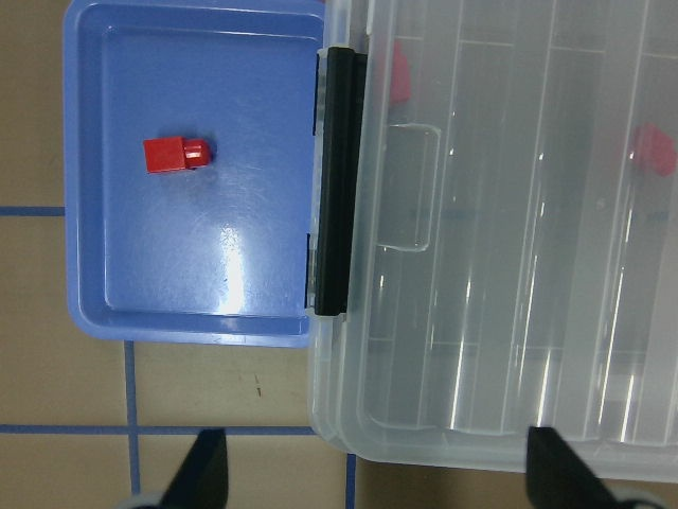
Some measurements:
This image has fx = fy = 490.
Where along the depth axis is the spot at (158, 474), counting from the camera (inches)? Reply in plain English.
About 21.3 inches from the camera.
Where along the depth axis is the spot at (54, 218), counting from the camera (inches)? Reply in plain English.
About 19.8 inches from the camera.
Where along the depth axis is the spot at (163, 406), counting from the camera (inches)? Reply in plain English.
About 20.9 inches from the camera.
